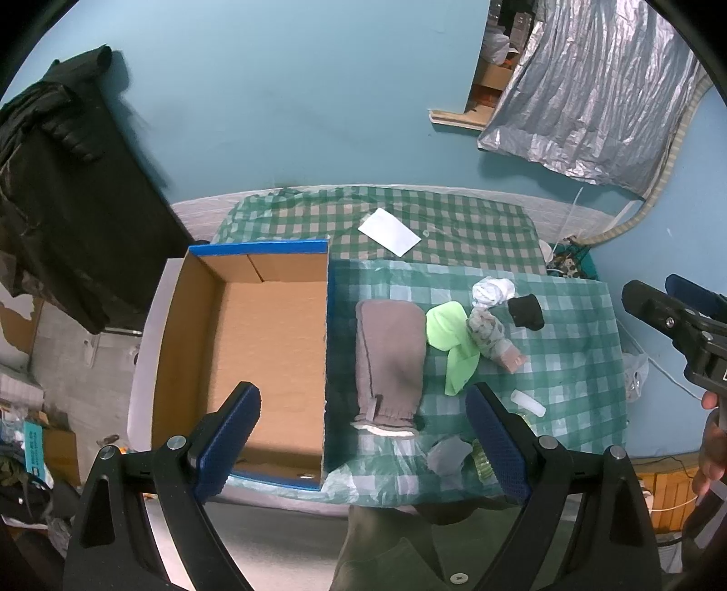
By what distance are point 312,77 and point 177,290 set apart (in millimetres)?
624

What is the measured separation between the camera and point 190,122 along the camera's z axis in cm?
59.7

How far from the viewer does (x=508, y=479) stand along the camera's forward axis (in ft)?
0.22

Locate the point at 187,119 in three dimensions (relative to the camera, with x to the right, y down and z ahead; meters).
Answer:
(-0.533, -0.571, 0.582)

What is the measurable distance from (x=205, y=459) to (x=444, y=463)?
329 mm

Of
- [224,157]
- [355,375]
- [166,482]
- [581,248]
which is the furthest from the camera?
[581,248]

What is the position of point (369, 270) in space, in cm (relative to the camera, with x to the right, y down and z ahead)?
(1.3, -6.0, 46.5)

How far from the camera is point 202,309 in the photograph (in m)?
0.41

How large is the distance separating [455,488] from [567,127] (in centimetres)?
96.8

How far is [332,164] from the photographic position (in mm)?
839

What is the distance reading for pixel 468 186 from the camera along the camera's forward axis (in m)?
0.91

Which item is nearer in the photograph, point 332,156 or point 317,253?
point 317,253

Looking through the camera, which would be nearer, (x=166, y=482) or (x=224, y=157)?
(x=166, y=482)

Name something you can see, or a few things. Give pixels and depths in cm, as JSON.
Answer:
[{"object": "grey garment", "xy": [391, 359], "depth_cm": 36.8}, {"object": "cardboard box", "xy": [255, 346], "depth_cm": 40.8}]

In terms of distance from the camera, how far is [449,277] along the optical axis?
0.46 meters

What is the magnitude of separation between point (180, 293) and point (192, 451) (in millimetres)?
354

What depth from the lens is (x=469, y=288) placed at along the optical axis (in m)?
0.46

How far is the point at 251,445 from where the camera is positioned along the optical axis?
34.5cm
